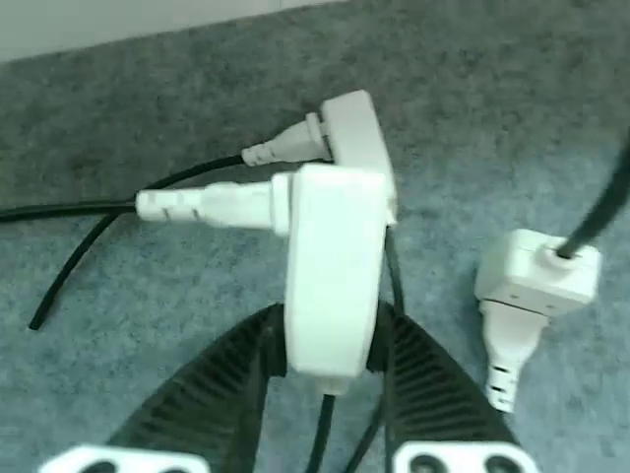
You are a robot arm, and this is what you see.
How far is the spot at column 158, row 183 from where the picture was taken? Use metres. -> Approximately 0.221 metres.
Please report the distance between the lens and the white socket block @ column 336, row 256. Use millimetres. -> Maybe 104 millimetres.
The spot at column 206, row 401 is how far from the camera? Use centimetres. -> Roughly 8.8 centimetres.
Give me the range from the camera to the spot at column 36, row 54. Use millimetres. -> About 247 millimetres.
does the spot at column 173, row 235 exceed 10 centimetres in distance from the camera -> Yes.
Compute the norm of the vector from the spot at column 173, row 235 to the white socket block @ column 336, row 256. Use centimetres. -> Somewhere around 13.4 centimetres.
